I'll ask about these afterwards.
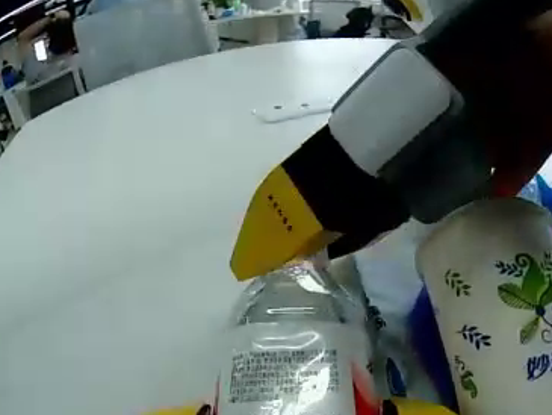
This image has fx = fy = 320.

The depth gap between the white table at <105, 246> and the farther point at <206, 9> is 266.4 centimeters.
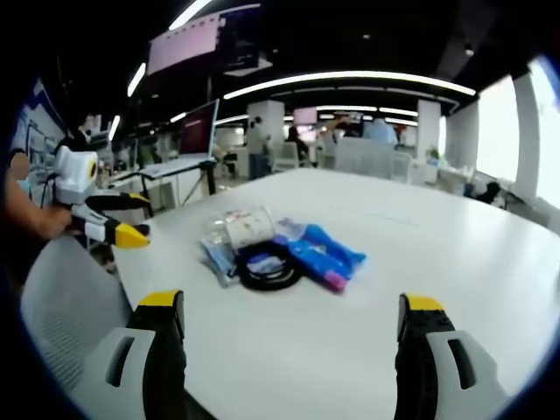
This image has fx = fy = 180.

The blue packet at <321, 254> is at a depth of 30.2 centimeters.
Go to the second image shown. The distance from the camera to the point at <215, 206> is 58.3 centimeters.
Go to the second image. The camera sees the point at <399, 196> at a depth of 68.0 centimeters.
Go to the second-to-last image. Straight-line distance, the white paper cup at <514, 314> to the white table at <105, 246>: 24.7 centimeters.
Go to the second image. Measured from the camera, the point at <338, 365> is 14.3 centimeters away.
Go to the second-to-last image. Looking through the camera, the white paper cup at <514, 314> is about 7.4 centimeters away.
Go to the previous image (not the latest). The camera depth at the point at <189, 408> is 8.6 centimeters.
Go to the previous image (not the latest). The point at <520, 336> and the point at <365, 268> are 10.5 centimeters apart.
